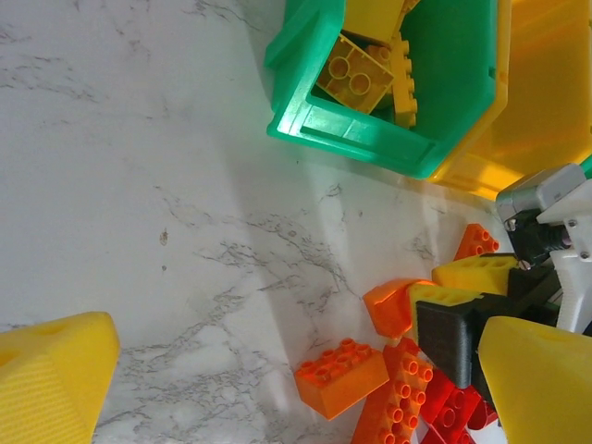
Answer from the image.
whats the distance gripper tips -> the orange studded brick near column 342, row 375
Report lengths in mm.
approx 130 millimetres

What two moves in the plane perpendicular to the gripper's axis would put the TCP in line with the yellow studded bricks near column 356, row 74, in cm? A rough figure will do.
Shift 3 centimetres right and 4 centimetres up.

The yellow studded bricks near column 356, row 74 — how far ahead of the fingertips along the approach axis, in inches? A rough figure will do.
Roughly 7 inches ahead of the tips.

